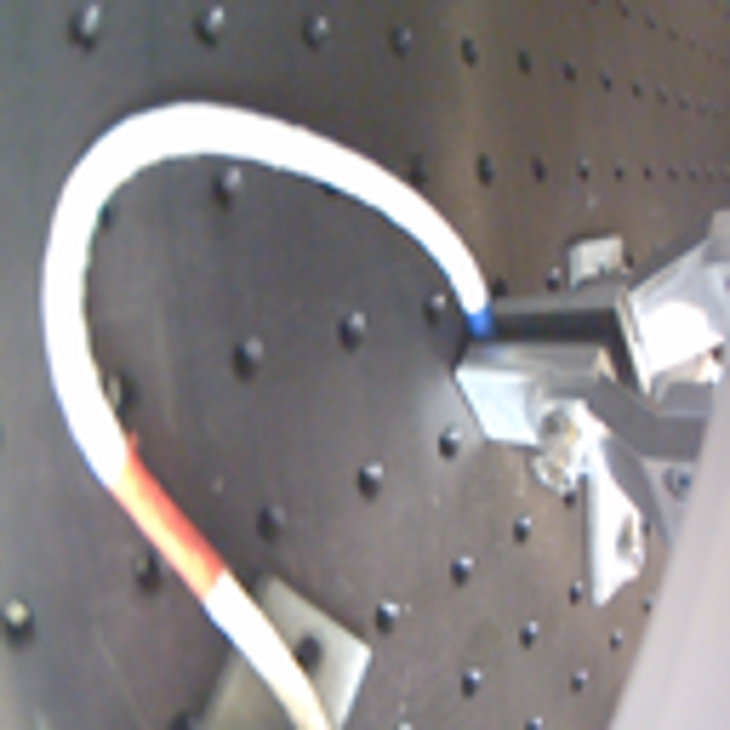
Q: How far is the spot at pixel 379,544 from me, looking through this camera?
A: 13.1 cm
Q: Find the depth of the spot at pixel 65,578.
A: 9.1 cm
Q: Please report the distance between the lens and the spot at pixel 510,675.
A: 15.9 cm
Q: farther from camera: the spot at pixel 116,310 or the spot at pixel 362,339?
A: The spot at pixel 362,339
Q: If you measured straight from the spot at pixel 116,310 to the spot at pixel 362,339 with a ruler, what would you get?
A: 5.3 cm
